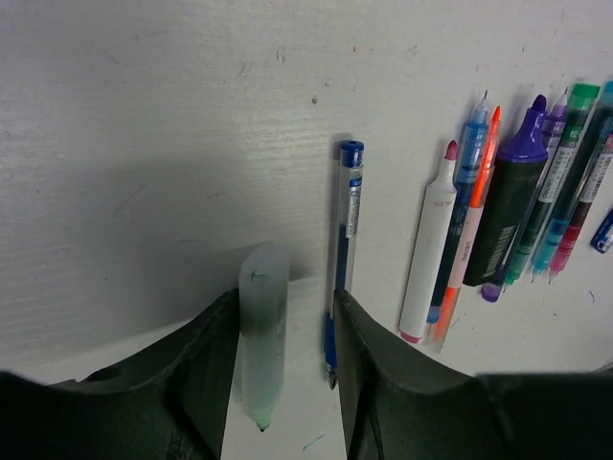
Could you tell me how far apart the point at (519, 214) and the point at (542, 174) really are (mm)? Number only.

27

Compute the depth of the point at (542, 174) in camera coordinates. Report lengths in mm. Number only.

187

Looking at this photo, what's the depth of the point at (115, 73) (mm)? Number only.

95

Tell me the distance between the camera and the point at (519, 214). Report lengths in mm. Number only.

180

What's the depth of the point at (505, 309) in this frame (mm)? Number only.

251

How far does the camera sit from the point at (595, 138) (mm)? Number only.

193

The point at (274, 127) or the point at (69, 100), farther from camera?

point at (274, 127)

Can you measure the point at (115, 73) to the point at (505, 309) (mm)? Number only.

256

